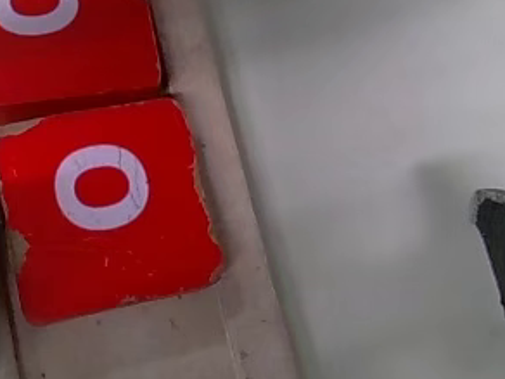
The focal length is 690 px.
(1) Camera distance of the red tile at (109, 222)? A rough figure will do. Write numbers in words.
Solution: ten centimetres
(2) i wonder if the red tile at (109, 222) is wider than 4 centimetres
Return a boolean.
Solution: false
